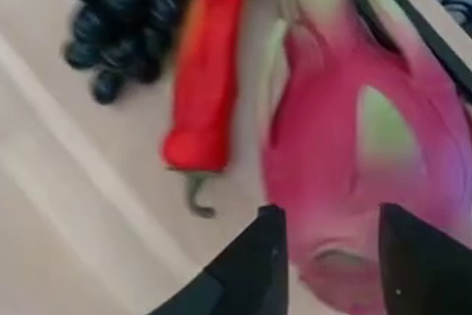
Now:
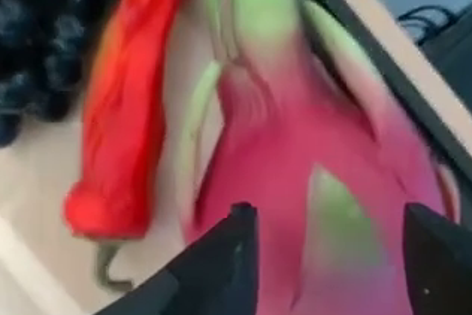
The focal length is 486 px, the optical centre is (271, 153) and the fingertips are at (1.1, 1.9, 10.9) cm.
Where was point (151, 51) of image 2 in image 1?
[227, 21]
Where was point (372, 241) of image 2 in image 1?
[411, 138]
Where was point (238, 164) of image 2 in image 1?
[302, 98]
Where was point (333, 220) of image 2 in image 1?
[378, 122]
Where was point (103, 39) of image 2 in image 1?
[189, 14]
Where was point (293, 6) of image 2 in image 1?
out of view
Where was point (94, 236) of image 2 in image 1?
[185, 169]
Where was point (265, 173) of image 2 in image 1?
[323, 103]
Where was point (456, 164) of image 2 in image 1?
out of view
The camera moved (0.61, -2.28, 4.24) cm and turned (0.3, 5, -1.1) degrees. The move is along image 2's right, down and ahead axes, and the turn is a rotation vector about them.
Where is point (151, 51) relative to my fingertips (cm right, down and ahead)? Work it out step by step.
Match in image 1: (227, 21)
Lens distortion: small
Without the rotation = (227, 21) rotated by (-0.3, -5, 1.1) degrees = (186, 21)
Disparity in x = 186 - 151 = 35 px
Pixels from centre = 186 - 271 = -85 px
Depth = (focal length * move right - pixels from centre * move ahead) / disparity = (486 * 0.61 - (-85) * 4.24) / 35 = (296.46 - (-360.4)) / 35 = 656.86 / 35 = 18.8 cm
Right of the camera = (x - centre x) * depth / focal length = (151 - 271) * 18.8 / 486 = -4.6 cm
Down from the camera = (y - centre y) * depth / focal length = (51 - 153) * 18.8 / 486 = -3.9 cm
Offset = (right, down, depth) - fingertips = (-4.6, -3.9, 18.8) - (1.1, 1.9, 10.9) = (-5.7, -5.8, 7.9) cm
Between the fingers? no
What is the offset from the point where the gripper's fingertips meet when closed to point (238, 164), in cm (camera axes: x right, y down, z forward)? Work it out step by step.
Match in image 1: (302, 98)
Lens distortion: small
Without the rotation = (302, 98) rotated by (-0.3, -5, 1.1) degrees = (261, 101)
Disparity in y = 101 - 164 = -63 px
Pixels from centre = 101 - 153 = -52 px
Depth = (focal length * move down - pixels from centre * move ahead) / disparity = (486 * (-2.28) - (-52) * 4.24) / (-63) = (-1108.08 - (-220.48)) / (-63) = -887.6 / (-63) = 14.1 cm
Right of the camera = (x - centre x) * depth / focal length = (238 - 271) * 14.1 / 486 = -1.0 cm
Down from the camera = (y - centre y) * depth / focal length = (164 - 153) * 14.1 / 486 = 0.3 cm
Offset = (right, down, depth) - fingertips = (-1.0, 0.3, 14.1) - (1.1, 1.9, 10.9) = (-2.1, -1.6, 3.2) cm
Between the fingers? no
